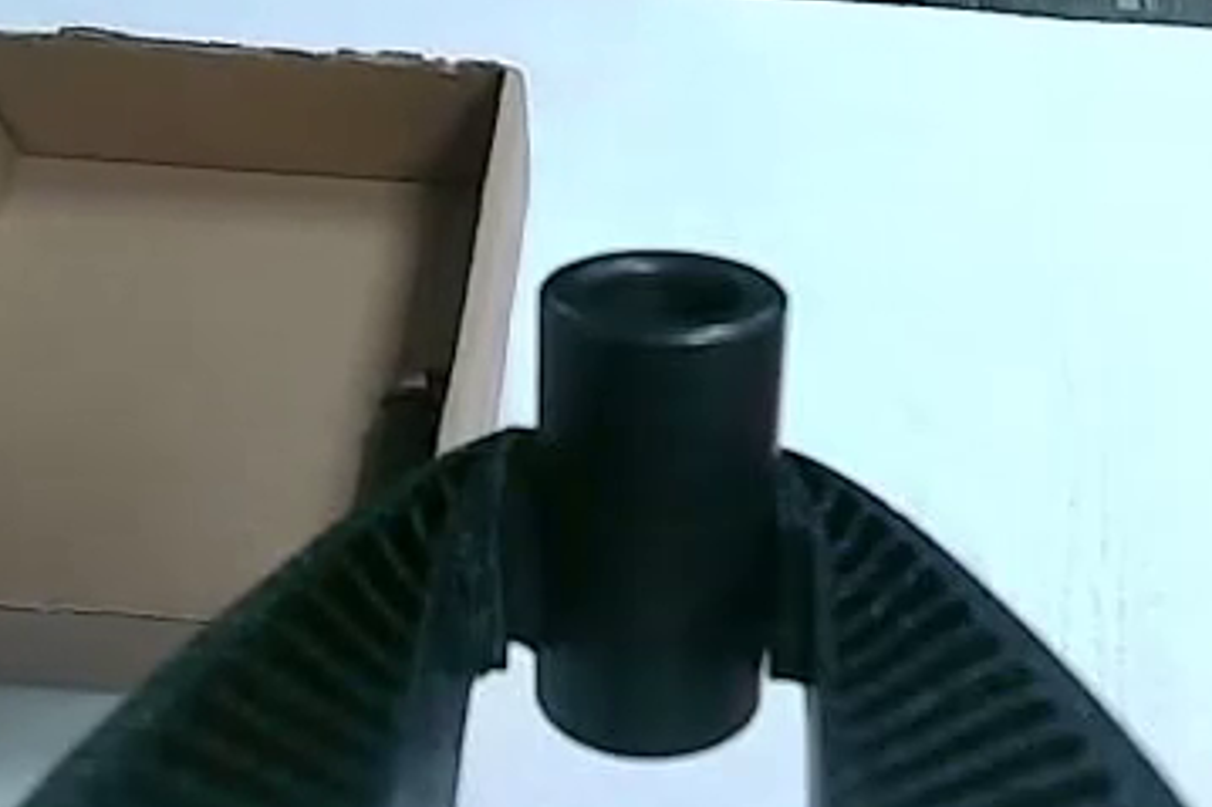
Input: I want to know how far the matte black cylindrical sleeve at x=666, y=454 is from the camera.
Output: 133mm
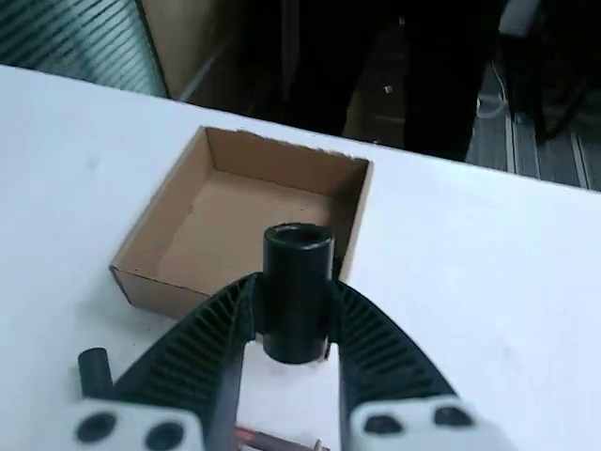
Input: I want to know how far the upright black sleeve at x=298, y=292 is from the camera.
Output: 132mm
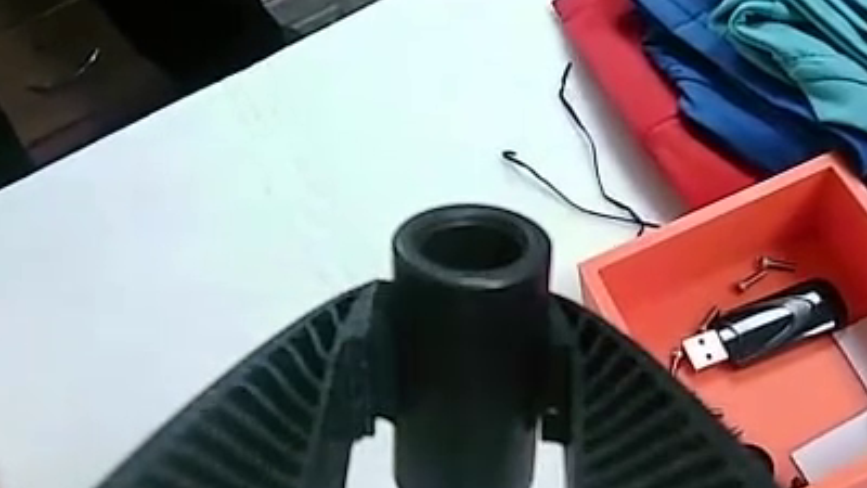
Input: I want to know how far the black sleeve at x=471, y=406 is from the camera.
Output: 130mm
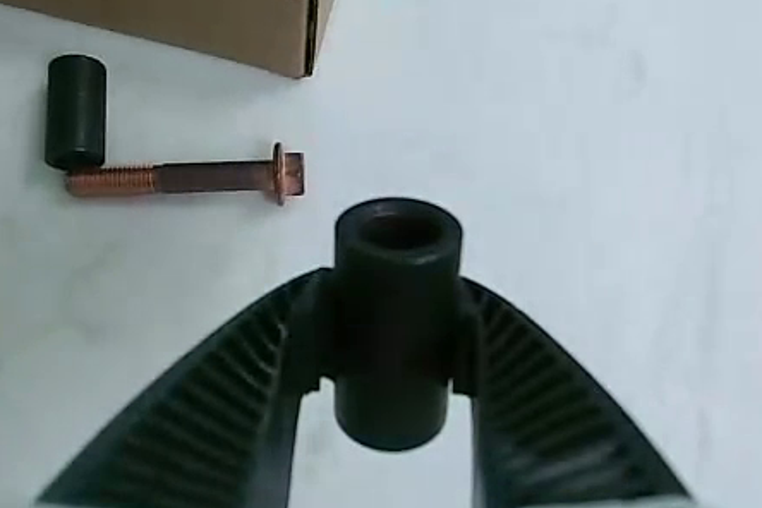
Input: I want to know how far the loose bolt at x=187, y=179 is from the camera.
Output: 243mm
